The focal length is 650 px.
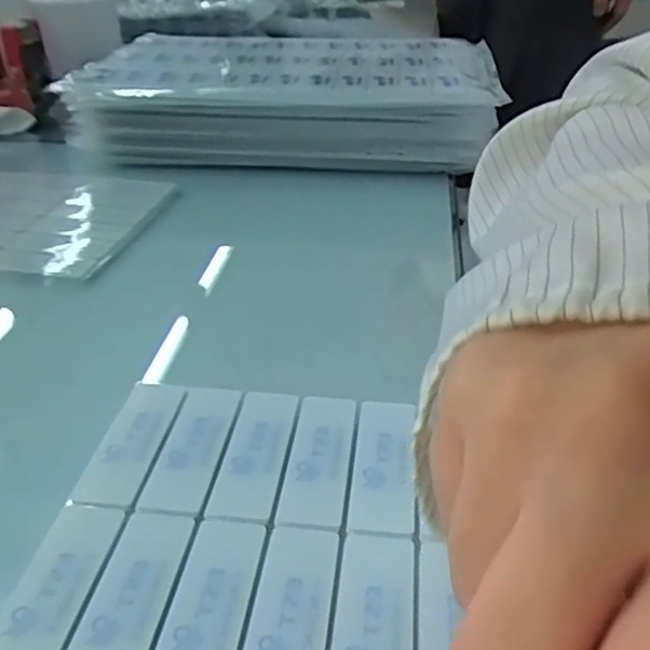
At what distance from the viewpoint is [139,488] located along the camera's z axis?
21.0 cm

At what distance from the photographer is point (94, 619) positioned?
0.17 m

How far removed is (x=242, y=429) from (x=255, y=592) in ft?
0.21

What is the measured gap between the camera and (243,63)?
19.39 inches

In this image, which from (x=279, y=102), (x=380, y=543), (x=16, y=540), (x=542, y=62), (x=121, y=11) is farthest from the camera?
(x=16, y=540)

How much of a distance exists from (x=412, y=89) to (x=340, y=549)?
1.078ft

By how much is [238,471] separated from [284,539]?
0.03 metres

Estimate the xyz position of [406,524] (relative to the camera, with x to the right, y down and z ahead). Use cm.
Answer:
(2.5, 6.1, 19.8)

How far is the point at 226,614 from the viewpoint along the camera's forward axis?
0.568 feet

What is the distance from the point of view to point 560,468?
10.2 cm

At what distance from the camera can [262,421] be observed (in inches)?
9.28

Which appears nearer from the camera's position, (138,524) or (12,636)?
(12,636)

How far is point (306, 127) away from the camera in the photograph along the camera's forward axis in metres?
0.44

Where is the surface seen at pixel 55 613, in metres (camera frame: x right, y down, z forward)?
(-0.072, 0.077, 0.174)

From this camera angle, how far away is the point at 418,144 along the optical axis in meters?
0.44

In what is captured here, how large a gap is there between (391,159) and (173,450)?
289 millimetres

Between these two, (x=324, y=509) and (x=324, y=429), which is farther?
(x=324, y=429)

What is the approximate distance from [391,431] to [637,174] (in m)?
0.11

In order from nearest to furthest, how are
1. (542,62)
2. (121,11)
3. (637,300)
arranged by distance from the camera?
(637,300)
(121,11)
(542,62)

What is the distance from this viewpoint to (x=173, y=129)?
451 millimetres

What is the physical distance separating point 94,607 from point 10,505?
3.579 feet

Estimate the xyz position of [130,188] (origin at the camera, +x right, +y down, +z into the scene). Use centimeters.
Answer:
(-13.8, -9.7, 46.2)
